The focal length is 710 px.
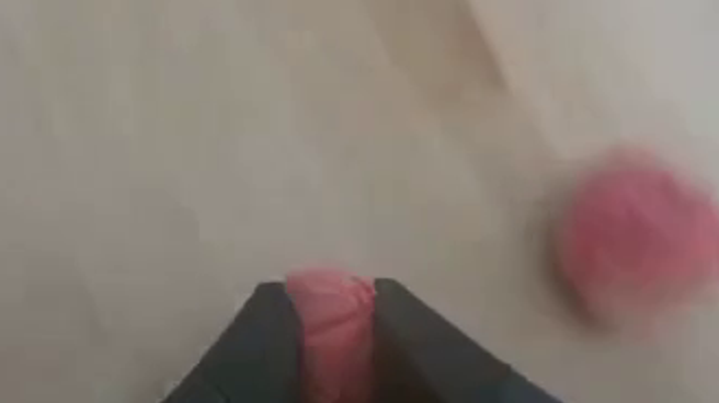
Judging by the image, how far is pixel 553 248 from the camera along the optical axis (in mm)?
141

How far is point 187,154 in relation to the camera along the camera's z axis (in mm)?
129

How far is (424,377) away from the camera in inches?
2.98

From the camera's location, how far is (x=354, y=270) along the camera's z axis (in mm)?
130

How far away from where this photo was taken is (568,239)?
13.7 cm

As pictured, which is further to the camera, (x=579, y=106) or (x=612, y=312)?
(x=579, y=106)

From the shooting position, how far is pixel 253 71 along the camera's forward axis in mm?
139

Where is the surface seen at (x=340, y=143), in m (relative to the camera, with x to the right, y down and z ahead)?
(-0.004, -0.011, 0.138)

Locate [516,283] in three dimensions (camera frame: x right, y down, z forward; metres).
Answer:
(0.028, 0.015, 0.137)

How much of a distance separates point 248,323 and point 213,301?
3.5 cm

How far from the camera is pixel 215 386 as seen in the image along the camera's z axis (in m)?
0.070

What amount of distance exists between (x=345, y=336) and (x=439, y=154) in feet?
0.189

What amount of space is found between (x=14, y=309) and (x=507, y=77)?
10.6 centimetres

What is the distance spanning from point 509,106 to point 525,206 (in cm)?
2.2

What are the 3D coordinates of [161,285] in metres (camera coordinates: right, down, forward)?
(-0.034, 0.015, 0.120)

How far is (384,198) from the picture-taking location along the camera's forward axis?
0.136 metres

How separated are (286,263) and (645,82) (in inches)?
3.54

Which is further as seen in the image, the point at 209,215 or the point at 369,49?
the point at 369,49

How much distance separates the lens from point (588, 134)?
0.153m

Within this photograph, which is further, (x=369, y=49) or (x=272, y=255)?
(x=369, y=49)

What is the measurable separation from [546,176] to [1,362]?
106 millimetres
